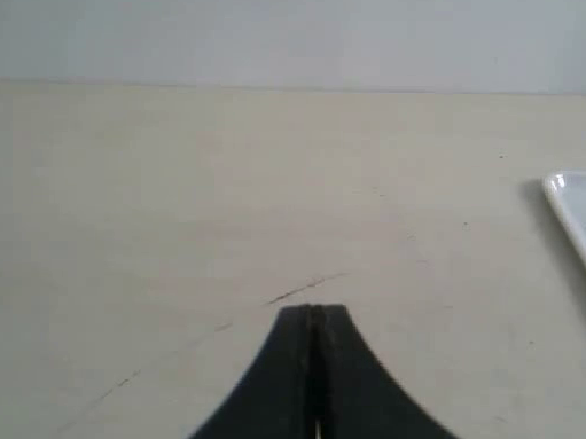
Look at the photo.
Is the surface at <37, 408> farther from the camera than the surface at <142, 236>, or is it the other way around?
surface at <142, 236>
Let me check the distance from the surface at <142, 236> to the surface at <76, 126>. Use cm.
21.6
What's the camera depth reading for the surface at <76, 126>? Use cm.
59.1
